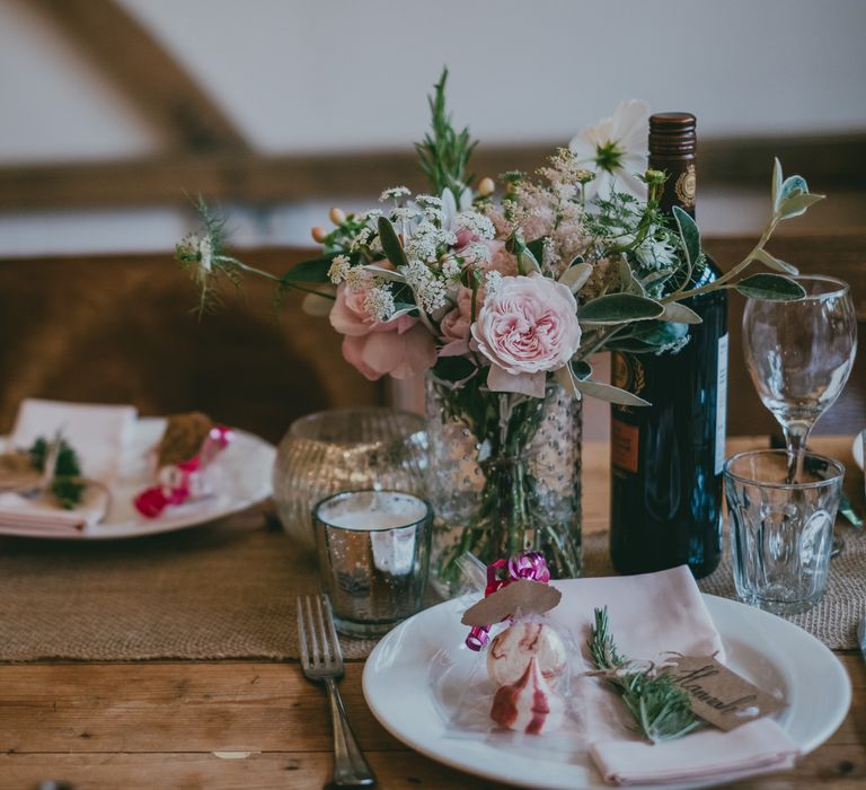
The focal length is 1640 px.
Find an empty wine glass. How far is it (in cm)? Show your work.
Pixel: (800, 357)
Edges: (788, 481), (813, 275)
Span in pixels = sqrt((813 - 788)**2 + (481 - 275)**2) = 208 px
True span ~ 13.6 cm
Depth = focal length * true span / span in pixels = 1640 * 13.6 / 208 = 107.2 cm
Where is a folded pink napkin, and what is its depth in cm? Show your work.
Pixel: (654, 635)
Edges: (600, 579), (717, 780)
Span in pixels = sqrt((717 - 600)**2 + (780 - 579)**2) = 233 px
True span ~ 13.1 cm
Depth = focal length * true span / span in pixels = 1640 * 13.1 / 233 = 92.2 cm
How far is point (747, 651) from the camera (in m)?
0.97
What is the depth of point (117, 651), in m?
1.03
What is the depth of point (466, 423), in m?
1.07
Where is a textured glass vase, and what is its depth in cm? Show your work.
Pixel: (503, 477)
Edges: (494, 394), (512, 554)
Span in pixels = sqrt((512 - 494)**2 + (554 - 394)**2) = 161 px
True span ~ 10.6 cm
Depth = focal length * true span / span in pixels = 1640 * 10.6 / 161 = 108.0 cm
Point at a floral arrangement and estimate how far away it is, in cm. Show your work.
Pixel: (514, 283)
Edges: (203, 306), (816, 198)
Span in pixels = sqrt((816 - 203)**2 + (306 - 198)**2) = 622 px
True span ~ 38.1 cm
Depth = focal length * true span / span in pixels = 1640 * 38.1 / 622 = 100.5 cm
